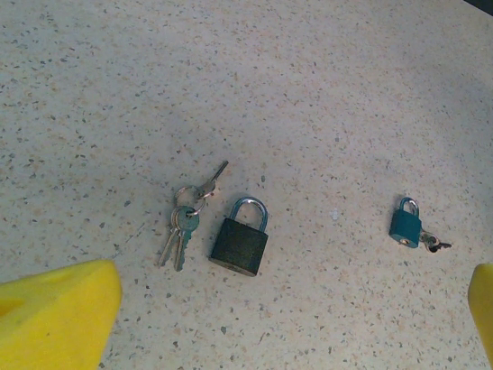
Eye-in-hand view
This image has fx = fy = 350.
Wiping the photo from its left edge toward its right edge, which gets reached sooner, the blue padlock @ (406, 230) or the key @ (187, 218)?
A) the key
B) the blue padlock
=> A) the key
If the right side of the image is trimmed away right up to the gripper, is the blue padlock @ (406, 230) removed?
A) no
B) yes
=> B) yes
